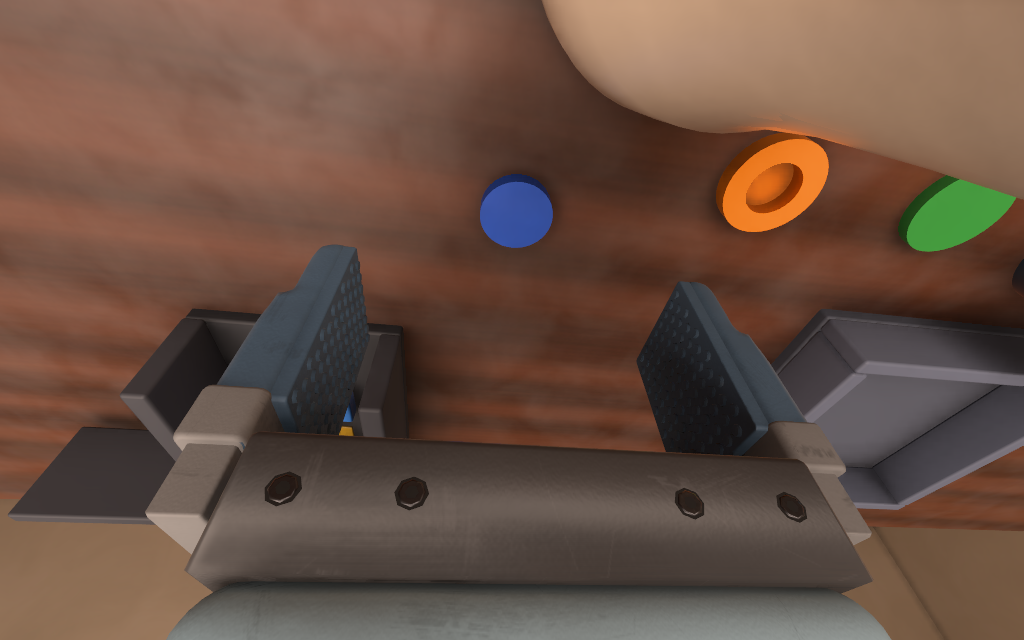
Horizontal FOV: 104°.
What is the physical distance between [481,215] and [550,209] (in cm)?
3.2

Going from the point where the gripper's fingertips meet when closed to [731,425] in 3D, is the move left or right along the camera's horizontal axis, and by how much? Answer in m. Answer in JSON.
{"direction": "right", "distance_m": 0.050}

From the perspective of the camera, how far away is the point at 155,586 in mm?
1849

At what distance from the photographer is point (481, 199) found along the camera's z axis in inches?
7.53

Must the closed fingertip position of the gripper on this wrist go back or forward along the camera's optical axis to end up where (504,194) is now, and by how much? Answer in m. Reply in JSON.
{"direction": "forward", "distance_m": 0.050}

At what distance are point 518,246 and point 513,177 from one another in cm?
3.4

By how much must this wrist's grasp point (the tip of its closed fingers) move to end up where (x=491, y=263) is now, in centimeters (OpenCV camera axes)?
(-1.2, -2.7, 8.5)

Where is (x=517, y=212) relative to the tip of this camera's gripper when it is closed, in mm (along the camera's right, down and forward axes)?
(1, -47, 56)

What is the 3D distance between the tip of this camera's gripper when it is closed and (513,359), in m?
0.14

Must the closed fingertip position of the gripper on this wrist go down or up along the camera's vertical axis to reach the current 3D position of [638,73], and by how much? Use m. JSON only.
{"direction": "up", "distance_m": 0.057}

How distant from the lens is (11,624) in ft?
5.55

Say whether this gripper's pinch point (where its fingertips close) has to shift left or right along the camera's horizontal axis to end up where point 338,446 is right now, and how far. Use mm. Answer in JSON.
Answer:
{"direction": "left", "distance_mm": 28}

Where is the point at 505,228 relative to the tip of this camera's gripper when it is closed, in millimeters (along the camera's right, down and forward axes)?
(-4, -41, 62)

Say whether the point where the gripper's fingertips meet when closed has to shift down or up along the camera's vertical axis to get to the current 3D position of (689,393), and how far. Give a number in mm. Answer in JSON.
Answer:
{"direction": "down", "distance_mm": 23}

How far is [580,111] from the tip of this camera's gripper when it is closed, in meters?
0.09

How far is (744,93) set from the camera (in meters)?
0.07

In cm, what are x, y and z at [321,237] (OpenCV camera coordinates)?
(-9.6, -4.1, 20.3)

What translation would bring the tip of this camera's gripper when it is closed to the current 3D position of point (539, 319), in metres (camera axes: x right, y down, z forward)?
(0.016, 0.003, 0.115)

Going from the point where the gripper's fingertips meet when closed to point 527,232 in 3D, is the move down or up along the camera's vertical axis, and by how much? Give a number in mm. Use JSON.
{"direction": "up", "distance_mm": 39}

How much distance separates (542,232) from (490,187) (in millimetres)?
32
